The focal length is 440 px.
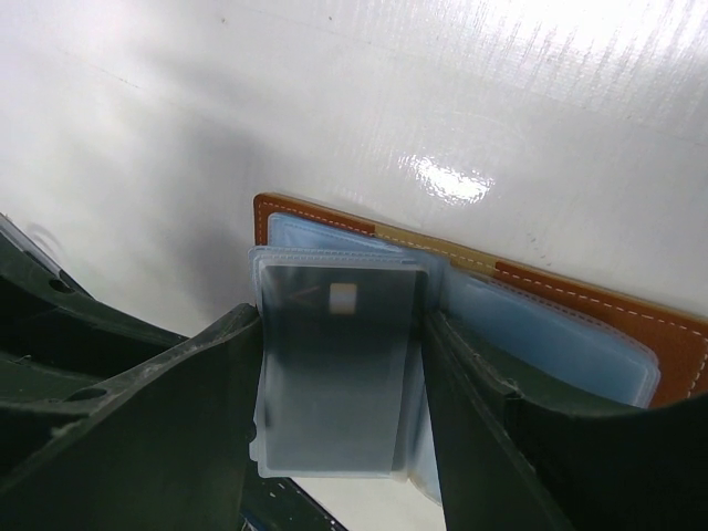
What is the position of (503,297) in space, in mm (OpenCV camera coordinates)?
(45, 10, 129)

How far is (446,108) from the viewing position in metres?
0.129

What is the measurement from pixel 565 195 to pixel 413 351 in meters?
0.069

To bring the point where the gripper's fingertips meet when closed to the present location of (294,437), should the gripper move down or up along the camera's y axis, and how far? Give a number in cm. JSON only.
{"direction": "down", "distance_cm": 4.6}

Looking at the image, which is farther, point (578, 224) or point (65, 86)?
point (65, 86)

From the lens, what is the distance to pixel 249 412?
123 millimetres

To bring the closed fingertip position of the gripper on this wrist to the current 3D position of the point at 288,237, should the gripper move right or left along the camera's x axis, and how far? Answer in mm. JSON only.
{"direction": "left", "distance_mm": 23}

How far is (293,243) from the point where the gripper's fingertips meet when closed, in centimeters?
4.2

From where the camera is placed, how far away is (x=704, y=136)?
9.7 centimetres

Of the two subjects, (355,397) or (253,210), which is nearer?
(355,397)

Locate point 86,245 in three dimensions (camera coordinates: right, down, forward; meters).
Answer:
(-0.184, -0.012, 0.299)

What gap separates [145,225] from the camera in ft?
0.803

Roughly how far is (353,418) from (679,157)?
0.409 ft

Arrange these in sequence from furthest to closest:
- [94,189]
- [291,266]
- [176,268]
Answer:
[94,189], [176,268], [291,266]

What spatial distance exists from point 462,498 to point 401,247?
7.8 centimetres

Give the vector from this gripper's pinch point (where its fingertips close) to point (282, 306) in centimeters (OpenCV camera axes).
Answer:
(-2.0, -0.4, -0.6)

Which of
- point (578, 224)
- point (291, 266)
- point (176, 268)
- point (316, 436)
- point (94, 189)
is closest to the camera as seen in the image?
point (578, 224)

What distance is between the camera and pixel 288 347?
14.8 cm

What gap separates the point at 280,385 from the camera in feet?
0.499

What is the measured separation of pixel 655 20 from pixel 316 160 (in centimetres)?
10.6

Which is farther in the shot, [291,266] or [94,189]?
[94,189]

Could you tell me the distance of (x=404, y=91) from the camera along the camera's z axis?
13.5 centimetres

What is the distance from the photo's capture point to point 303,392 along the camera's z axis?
0.153m

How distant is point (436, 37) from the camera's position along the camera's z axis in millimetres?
125

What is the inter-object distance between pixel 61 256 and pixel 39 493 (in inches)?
13.56

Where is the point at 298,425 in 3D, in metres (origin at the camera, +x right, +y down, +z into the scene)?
(-0.019, 0.059, 0.157)
